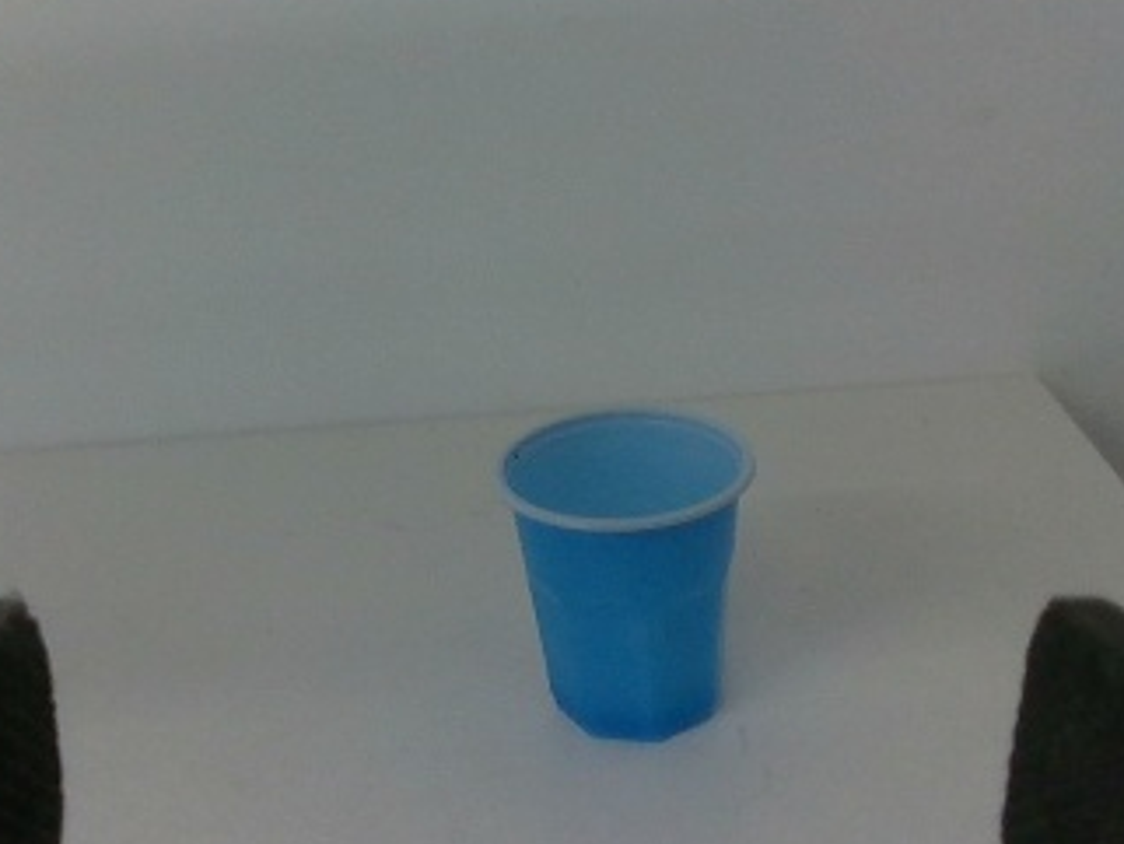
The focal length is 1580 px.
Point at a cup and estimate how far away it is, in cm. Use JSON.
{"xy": [628, 576], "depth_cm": 41.0}
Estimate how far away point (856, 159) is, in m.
0.615
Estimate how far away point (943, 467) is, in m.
0.578
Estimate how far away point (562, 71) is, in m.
0.606
